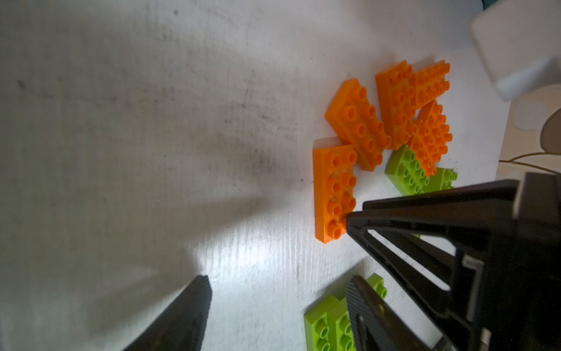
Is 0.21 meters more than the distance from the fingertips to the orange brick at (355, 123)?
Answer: Yes
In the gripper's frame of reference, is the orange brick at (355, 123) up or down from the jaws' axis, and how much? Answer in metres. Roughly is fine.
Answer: up by 0.06
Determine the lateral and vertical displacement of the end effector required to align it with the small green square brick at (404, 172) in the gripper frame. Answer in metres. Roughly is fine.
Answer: right by 0.11, then up by 0.01
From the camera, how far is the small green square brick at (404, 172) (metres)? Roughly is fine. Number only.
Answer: 0.18
